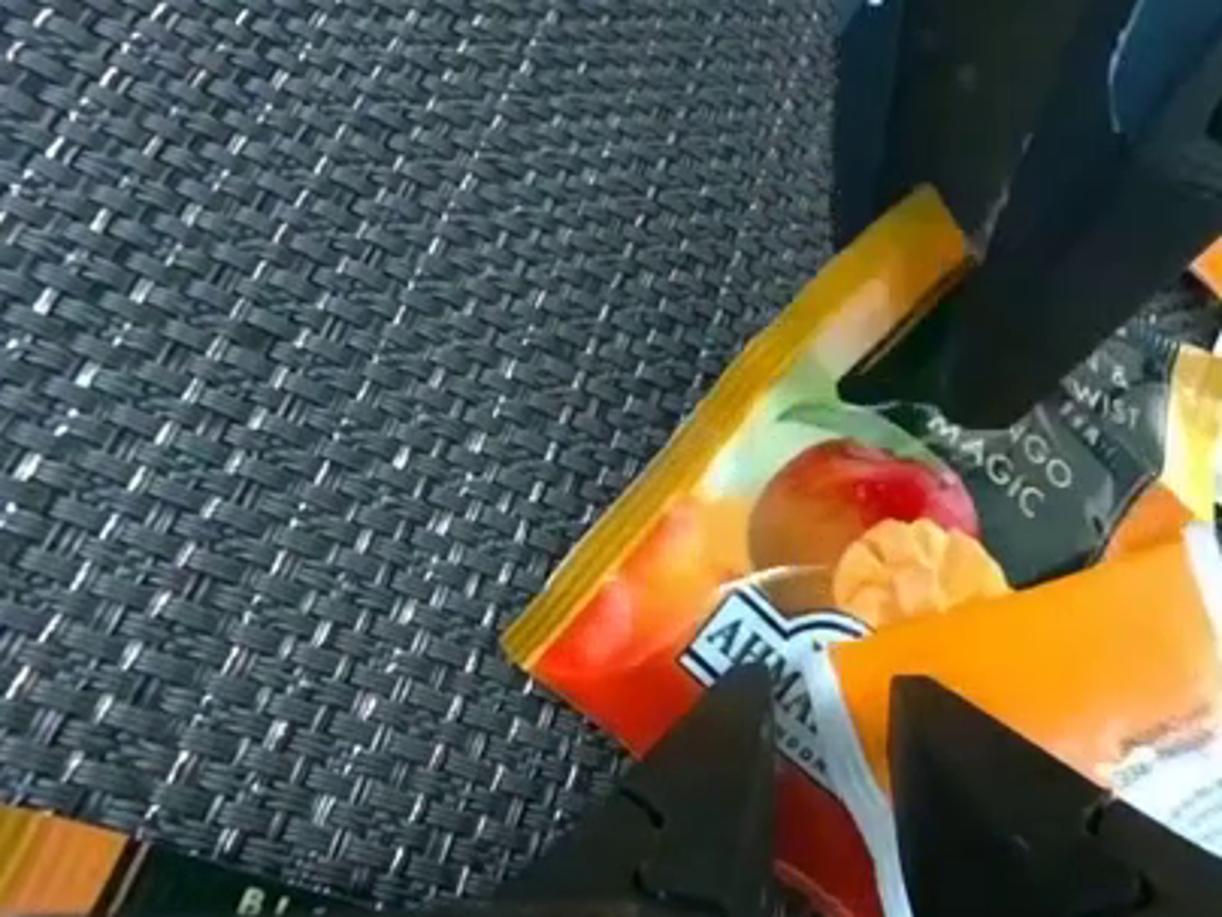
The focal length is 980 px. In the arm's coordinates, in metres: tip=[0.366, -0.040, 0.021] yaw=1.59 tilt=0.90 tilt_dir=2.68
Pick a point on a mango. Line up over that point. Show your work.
Mango: at (806, 549)
Spot straight below the gripper: (843, 712)
Offset right in the image ≈ -0.006 m
Offset up in the image ≈ 0.018 m
Image right, in the arm's axes = (cos(yaw), sin(yaw)) = (cos(1.59), sin(1.59)) = (-0.019, 1.000)
Image up, in the arm's axes = (-sin(yaw), cos(yaw)) = (-1.000, -0.019)
Move = offset right × image right + offset up × image up = -0.006 × (-0.019, 1.000) + 0.018 × (-1.000, -0.019) = (-0.018, -0.006) m
New position = tip + move = (0.366, -0.040) + (-0.018, -0.006) = (0.348, -0.046) m
Length of the move = √((-0.018)² + (-0.006)²) = 0.019 m
Lined up already (within 0.02 m)? 0.019 < 0.02, so yes
